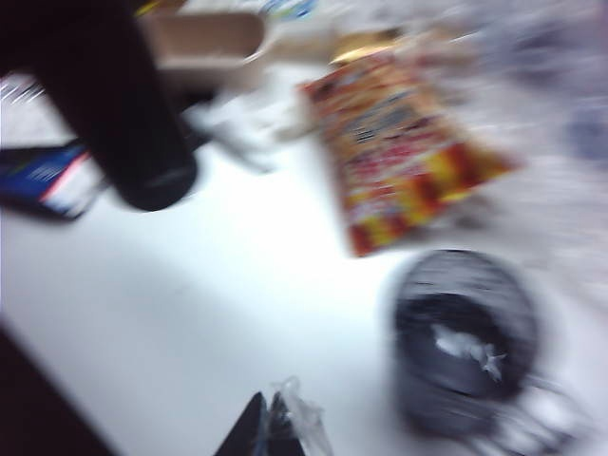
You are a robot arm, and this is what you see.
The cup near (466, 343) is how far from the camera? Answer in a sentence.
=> The cup near (466, 343) sits about 27.9 cm away.
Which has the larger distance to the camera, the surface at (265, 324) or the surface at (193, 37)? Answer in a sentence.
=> The surface at (193, 37), it's more distant.
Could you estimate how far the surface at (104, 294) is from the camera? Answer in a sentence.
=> That's 35.7 cm.
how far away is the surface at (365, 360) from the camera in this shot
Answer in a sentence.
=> The camera is 29.9 cm from the surface at (365, 360).
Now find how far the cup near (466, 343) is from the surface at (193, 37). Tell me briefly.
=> Roughly 46.0 cm.
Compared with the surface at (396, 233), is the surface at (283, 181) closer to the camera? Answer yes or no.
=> No
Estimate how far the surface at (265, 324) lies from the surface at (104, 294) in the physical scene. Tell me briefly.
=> roughly 14.0 cm
